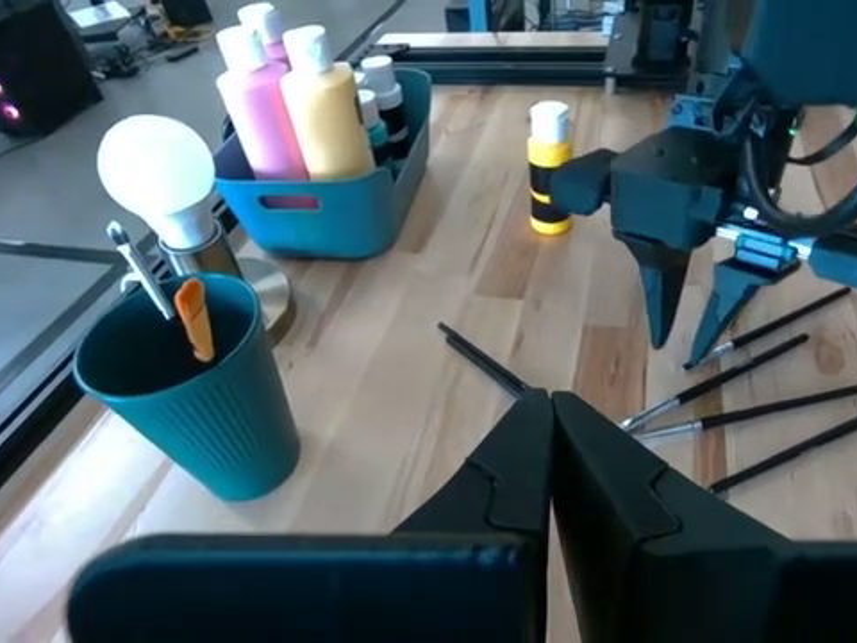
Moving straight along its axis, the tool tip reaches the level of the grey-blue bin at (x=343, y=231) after 13.4 in.
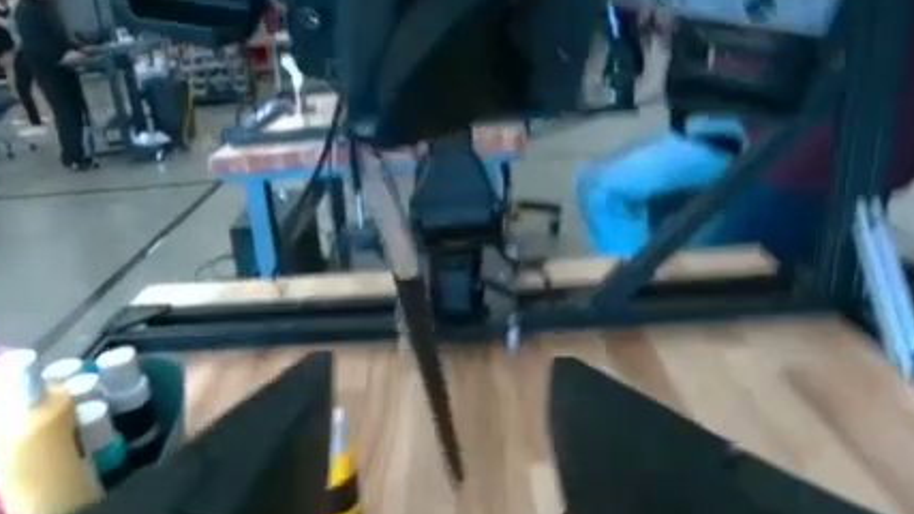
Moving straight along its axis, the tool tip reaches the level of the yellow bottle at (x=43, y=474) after 8.4 in.
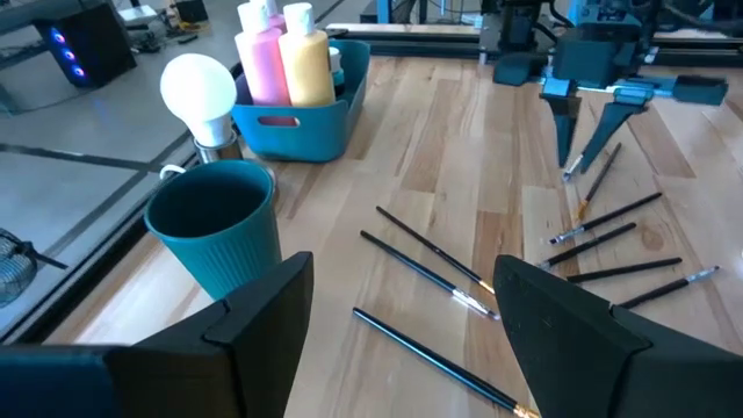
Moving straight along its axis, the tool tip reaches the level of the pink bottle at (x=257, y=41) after 12.5 in.
